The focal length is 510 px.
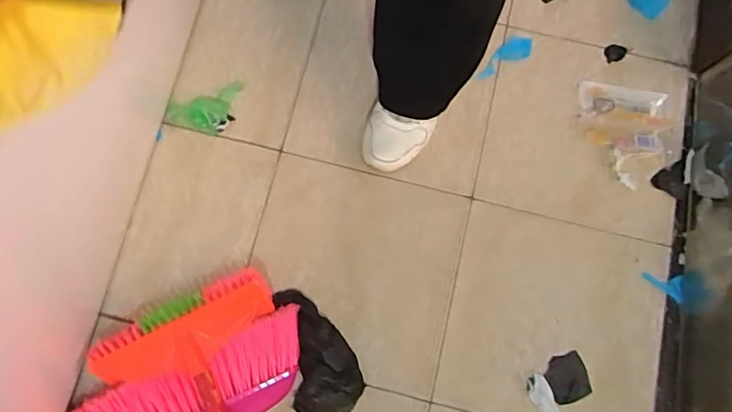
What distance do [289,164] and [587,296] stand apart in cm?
47.6

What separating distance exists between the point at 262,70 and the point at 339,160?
0.197 m

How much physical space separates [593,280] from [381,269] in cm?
30.4

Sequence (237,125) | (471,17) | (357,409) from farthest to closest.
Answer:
(237,125), (357,409), (471,17)

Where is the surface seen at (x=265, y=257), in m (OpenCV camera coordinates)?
(-0.148, 0.076, 0.747)

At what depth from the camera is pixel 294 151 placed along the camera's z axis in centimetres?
79.0

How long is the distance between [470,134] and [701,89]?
14.53 inches

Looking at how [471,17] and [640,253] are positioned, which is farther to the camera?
[640,253]

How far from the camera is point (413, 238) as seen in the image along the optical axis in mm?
760

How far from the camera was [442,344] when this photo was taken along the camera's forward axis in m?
0.726

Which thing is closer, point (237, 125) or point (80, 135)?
point (80, 135)

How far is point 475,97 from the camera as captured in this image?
2.673ft

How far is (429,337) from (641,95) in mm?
516

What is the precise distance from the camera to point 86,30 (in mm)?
393

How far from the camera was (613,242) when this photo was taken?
0.771 metres

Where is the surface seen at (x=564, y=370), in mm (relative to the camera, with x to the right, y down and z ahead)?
(273, 227, 724)

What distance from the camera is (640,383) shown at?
28.61 inches

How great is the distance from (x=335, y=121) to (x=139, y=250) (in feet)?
1.150

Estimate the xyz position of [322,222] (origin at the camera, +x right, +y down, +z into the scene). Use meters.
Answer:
(-0.067, 0.025, 0.768)

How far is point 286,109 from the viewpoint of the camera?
2.632ft

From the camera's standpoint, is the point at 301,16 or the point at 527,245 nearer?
the point at 527,245

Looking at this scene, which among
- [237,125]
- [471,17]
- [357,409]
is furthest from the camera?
[237,125]

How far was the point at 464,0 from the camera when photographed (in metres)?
0.586
